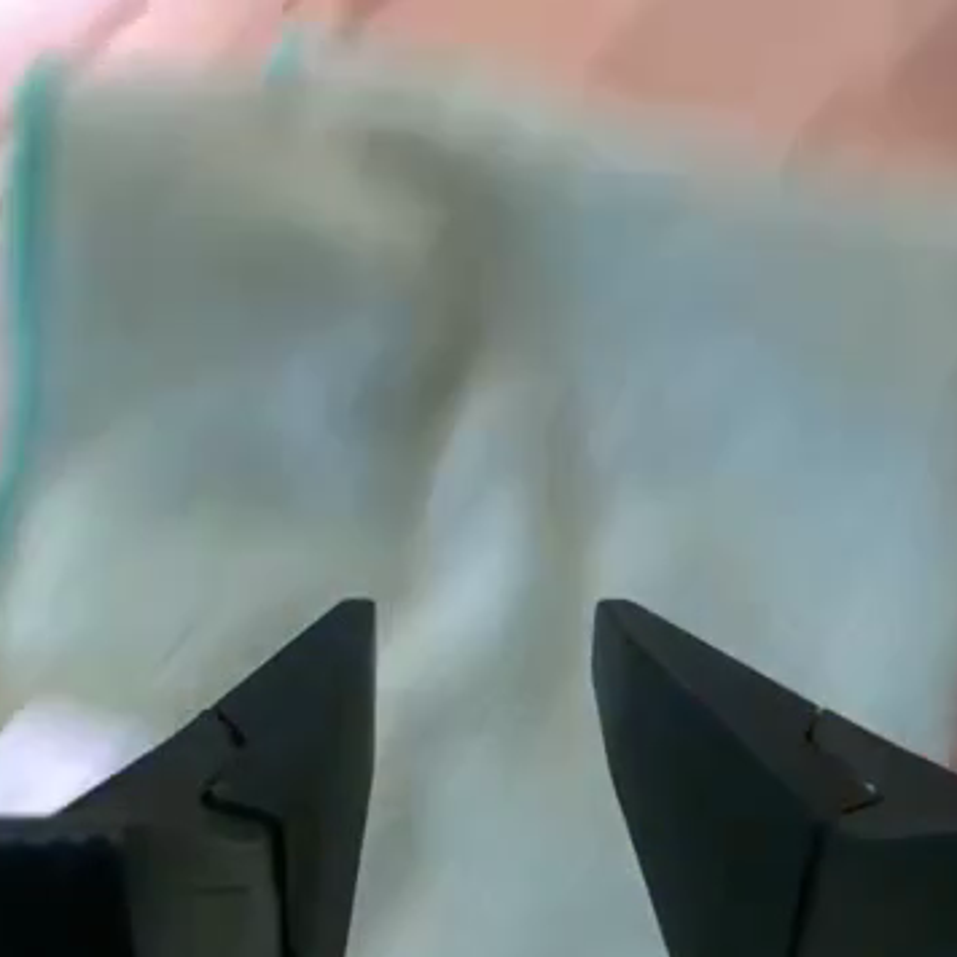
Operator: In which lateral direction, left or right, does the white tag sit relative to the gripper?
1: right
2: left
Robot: 2
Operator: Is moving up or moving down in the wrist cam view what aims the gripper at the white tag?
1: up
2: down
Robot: 2
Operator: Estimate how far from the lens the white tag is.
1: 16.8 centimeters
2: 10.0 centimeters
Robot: 1
